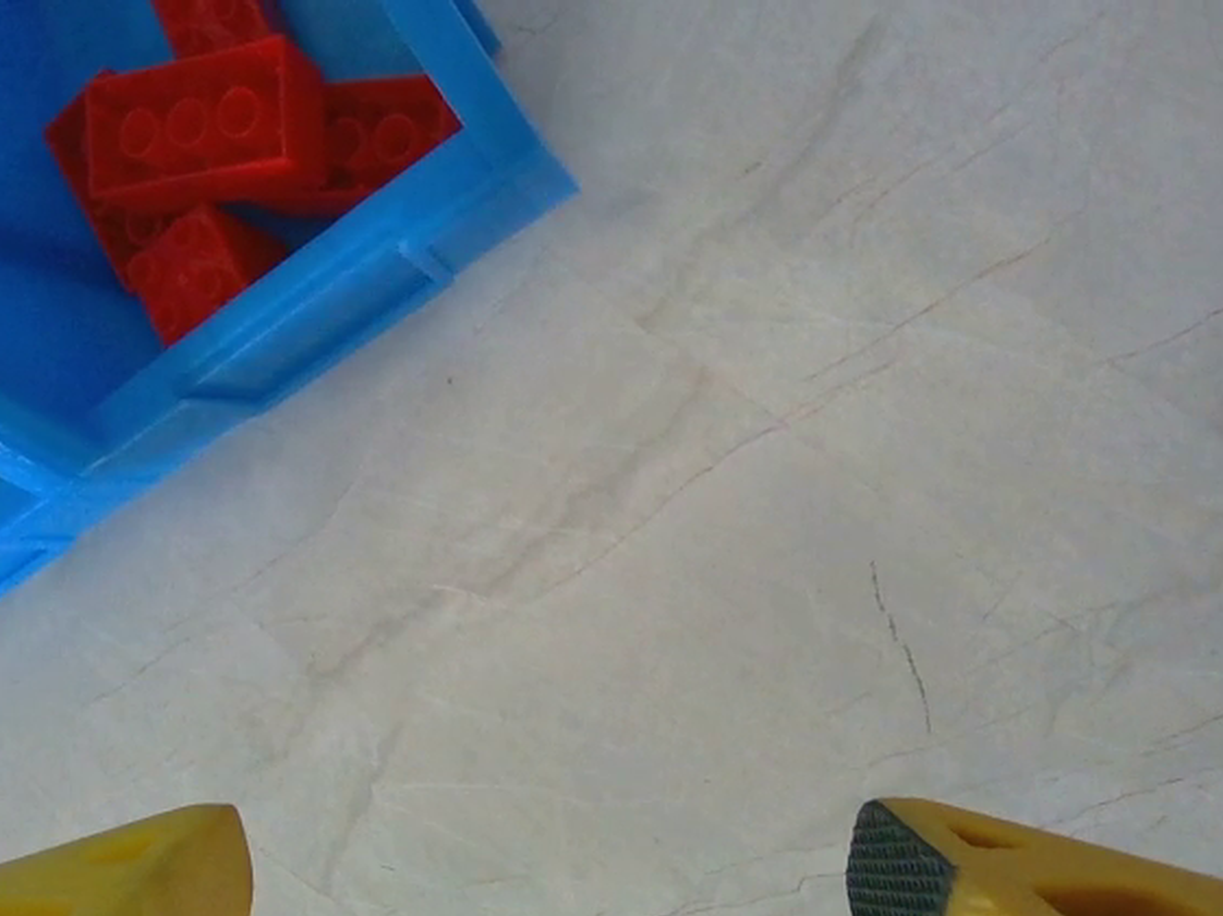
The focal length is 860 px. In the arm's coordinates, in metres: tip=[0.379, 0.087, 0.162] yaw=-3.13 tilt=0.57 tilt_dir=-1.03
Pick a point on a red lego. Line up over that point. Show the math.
Red lego: pixel (225, 125)
Where the gripper would land: (715, 665)
Gap right in the image ≈ -0.116 m
Gap up in the image ≈ 0.143 m
Image right, in the arm's axes = (cos(yaw), sin(yaw)) = (cos(-3.13), sin(-3.13)) = (-1.000, -0.012)
Image up, in the arm's axes = (-sin(yaw), cos(yaw)) = (0.012, -1.000)
Move = gap right × image right + gap up × image up = -0.116 × (-1.000, -0.012) + 0.143 × (0.012, -1.000) = (0.118, -0.142) m
Target = tip + move = (0.379, 0.087) + (0.118, -0.142) = (0.497, -0.055) m
Length of the move = √(0.118² + (-0.142)²) = 0.185 m
Lined up to begin with (within 0.02 m)? 0.185 ≥ 0.02, so no
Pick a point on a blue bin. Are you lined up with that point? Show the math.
Blue bin: pixel (3, 347)
Where the gripper would land: (715, 665)
Gap right in the image ≈ -0.165 m
Gap up in the image ≈ 0.084 m
Image right, in the arm's axes = (cos(yaw), sin(yaw)) = (cos(-3.13), sin(-3.13)) = (-1.000, -0.012)
Image up, in the arm's axes = (-sin(yaw), cos(yaw)) = (0.012, -1.000)
Move = gap right × image right + gap up × image up = -0.165 × (-1.000, -0.012) + 0.084 × (0.012, -1.000) = (0.166, -0.082) m
Target = tip + move = (0.379, 0.087) + (0.166, -0.082) = (0.545, 0.005) m
Length of the move = √(0.166² + (-0.082)²) = 0.185 m
Lined up (within 0.02 m)? 0.185 ≥ 0.02, so no
